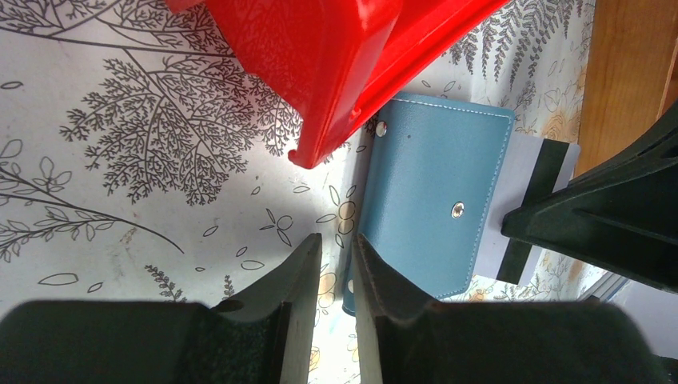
> depth check: the surface at (243, 19) vs the surface at (605, 178), which is farther
surface at (605, 178)
> Let me know the depth of the surface at (300, 203). (Unit: m) Roughly is fine. Leave out the unit.
0.14
> what depth is the surface at (141, 156) at
(Unit: m) Roughly is fine. Leave out the unit.
0.10
> distance from camera to the surface at (336, 332) in m? Roughly is fine. Leave out the unit.
0.18
> Tell me the distance from the camera to the surface at (346, 225). (Unit: m) Roughly is fine. Leave out the unit.
0.16
> Less than 0.05 meters between the lens and the surface at (104, 66)?
No.
